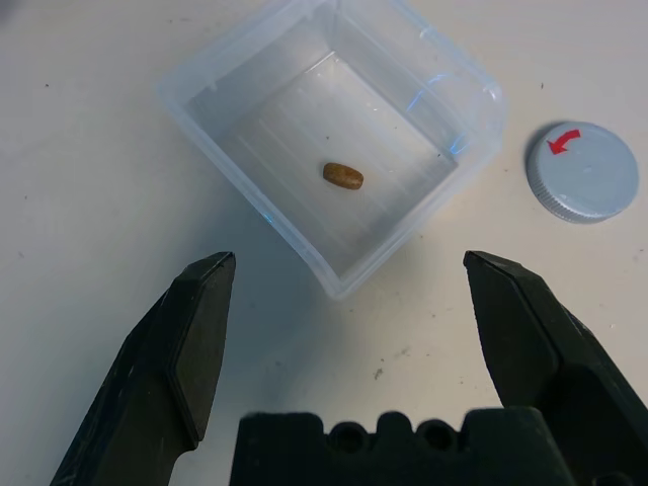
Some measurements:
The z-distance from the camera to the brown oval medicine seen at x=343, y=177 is 0.180 m.
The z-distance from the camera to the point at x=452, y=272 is 0.185 m.
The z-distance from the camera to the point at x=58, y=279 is 0.181 m.
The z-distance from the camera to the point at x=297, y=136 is 0.199 m.
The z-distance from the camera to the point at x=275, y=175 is 0.191 m.
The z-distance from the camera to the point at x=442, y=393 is 0.169 m.
